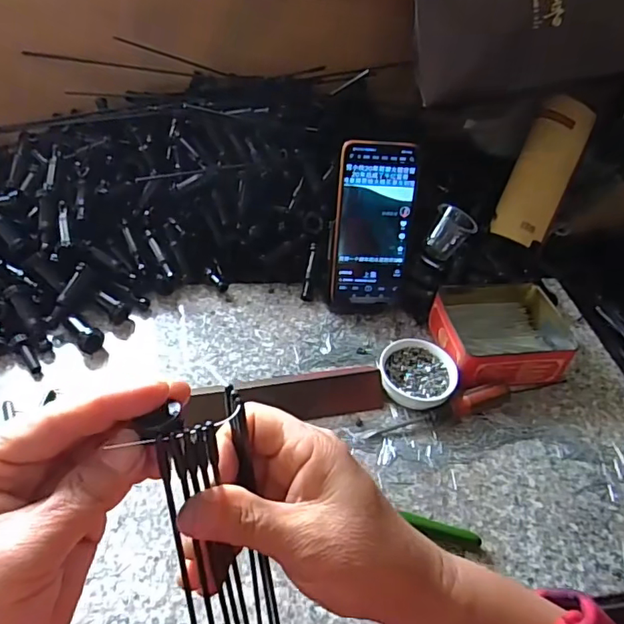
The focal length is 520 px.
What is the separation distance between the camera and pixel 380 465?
443mm

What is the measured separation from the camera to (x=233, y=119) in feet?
1.991

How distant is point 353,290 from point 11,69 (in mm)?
501

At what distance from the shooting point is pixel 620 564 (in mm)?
403

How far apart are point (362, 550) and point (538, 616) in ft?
0.337

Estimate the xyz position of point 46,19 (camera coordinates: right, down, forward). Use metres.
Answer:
(-0.313, -0.345, 0.611)

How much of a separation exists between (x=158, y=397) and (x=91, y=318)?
0.371 m

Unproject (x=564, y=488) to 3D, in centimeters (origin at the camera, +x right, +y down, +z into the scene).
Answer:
(21.7, 15.2, 44.5)

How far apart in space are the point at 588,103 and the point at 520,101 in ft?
0.362

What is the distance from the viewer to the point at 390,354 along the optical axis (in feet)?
1.676

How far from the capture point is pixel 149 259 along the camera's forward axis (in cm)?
54.9

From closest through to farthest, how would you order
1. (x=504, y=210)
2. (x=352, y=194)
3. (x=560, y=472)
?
1. (x=560, y=472)
2. (x=352, y=194)
3. (x=504, y=210)

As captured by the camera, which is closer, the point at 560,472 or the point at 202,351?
the point at 560,472

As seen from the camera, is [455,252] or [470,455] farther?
[455,252]

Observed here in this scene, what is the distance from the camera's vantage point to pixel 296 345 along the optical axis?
21.05 inches

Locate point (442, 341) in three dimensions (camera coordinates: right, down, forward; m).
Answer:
(0.133, 0.030, 0.528)

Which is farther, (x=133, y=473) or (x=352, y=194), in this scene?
(x=352, y=194)

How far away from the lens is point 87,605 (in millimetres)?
352

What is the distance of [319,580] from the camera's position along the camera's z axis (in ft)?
0.721

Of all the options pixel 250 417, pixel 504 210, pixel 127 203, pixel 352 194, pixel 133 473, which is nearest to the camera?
pixel 133 473

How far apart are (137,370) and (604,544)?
1.405ft

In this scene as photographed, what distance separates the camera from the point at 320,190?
0.586 metres

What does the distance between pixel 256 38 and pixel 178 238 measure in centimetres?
29.1
